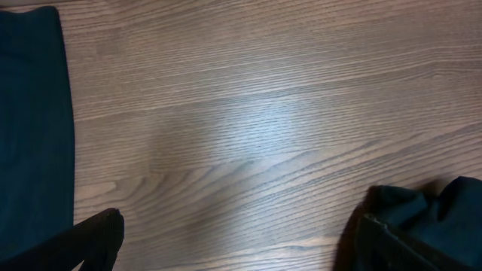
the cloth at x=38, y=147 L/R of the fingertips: left
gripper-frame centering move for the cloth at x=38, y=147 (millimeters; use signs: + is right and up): [-262, -78]
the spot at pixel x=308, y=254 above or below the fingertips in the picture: below
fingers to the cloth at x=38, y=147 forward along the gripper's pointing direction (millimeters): 202
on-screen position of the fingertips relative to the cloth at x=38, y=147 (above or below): below
